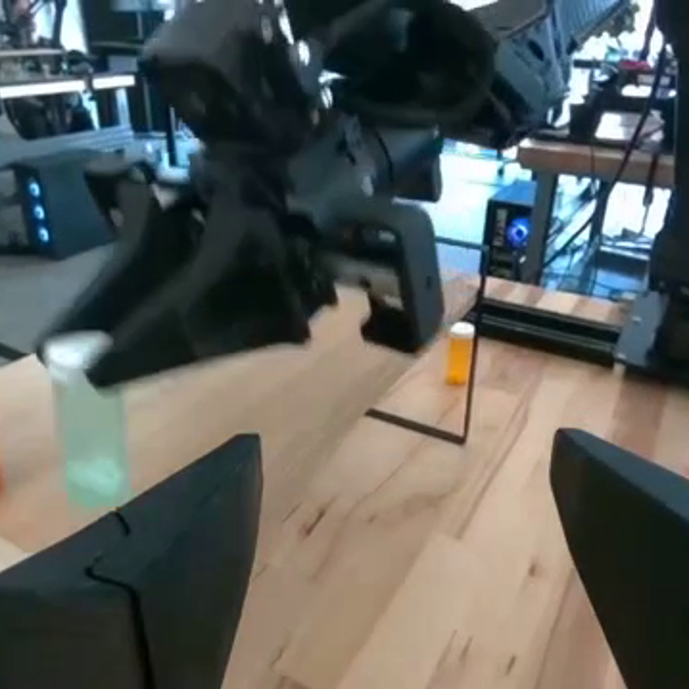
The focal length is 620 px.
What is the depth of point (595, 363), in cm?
69.1
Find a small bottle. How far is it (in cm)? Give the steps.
Position in the image: (89, 411)
Opposite edges: (58, 425), (124, 414)
Size in the image = √((124 − 58)² + (425 − 414)²) = 67 px
Real size ≈ 2.5 cm
Depth = focal length × real size ÷ size in the image = 620 × 2.5 ÷ 67 = 23.1 cm
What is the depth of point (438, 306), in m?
0.215
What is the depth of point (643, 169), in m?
1.800
